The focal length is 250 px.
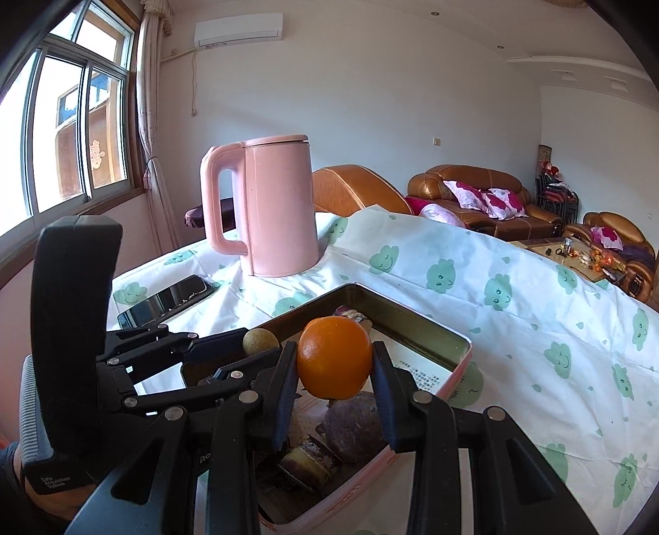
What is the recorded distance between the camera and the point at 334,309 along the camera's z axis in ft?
0.892

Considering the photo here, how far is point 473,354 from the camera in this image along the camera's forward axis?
0.226 m

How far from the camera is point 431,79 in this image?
2.001m

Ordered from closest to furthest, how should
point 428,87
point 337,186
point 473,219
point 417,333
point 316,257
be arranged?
1. point 417,333
2. point 316,257
3. point 337,186
4. point 473,219
5. point 428,87

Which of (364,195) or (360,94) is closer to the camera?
(364,195)

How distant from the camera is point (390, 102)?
2.064 metres

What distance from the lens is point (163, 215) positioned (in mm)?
1628

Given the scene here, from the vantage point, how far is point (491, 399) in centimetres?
17.5

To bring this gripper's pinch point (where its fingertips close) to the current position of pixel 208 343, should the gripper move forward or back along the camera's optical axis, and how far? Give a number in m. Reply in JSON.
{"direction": "forward", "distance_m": 0.023}

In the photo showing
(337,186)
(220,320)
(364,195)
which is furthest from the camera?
(337,186)

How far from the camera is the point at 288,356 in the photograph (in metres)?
0.104

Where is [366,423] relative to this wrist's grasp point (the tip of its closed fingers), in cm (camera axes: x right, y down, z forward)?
(1.9, 4.6, 0.2)

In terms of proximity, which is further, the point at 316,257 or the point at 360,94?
the point at 360,94

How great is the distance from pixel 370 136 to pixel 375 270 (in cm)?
234.4

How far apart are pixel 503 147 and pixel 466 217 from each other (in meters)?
2.039

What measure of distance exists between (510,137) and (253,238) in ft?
13.210

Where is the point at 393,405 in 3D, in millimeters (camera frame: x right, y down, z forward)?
(20, 40, 75)

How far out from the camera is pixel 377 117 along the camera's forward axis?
2120 mm

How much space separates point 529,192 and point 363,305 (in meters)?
4.172

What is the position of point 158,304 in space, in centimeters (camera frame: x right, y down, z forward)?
(-25.8, 3.1, 30.9)

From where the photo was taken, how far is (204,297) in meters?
0.336

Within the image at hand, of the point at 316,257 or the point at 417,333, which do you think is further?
the point at 316,257

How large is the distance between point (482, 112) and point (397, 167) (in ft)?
5.296

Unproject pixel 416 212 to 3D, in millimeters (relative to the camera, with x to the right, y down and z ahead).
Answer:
(479, -406, 1350)

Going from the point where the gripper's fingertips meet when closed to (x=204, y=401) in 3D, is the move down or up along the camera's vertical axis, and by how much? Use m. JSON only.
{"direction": "down", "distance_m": 0.018}

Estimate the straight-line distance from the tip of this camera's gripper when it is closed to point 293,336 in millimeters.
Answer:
126

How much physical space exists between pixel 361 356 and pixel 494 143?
3.793 meters
